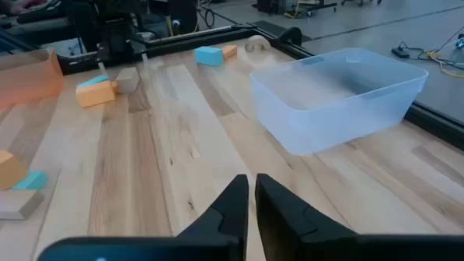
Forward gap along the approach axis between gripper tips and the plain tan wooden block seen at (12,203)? 12.8 centimeters.
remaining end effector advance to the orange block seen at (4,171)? The orange block seen at (4,171) is 15.0 centimeters ahead.
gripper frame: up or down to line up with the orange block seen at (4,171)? For pointing at the orange block seen at (4,171), the required vertical shift in the gripper frame is down.
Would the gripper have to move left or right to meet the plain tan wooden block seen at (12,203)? Left, judging by the image.
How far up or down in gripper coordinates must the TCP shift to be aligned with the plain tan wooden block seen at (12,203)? The up/down move of the end effector in its own frame that lines it up with the plain tan wooden block seen at (12,203) is 9.8 centimeters down.
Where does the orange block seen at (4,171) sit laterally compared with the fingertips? It comes to 25.6 centimeters left.
